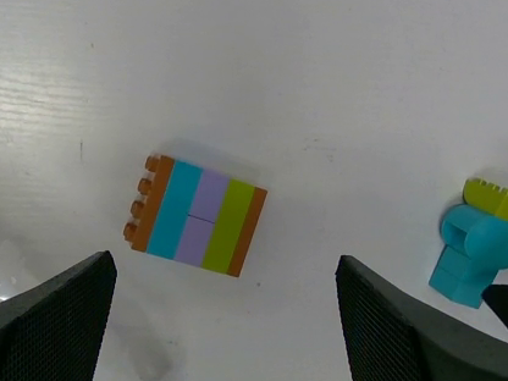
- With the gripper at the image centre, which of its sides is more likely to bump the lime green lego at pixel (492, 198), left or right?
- right
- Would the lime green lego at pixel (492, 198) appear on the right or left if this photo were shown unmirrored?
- right
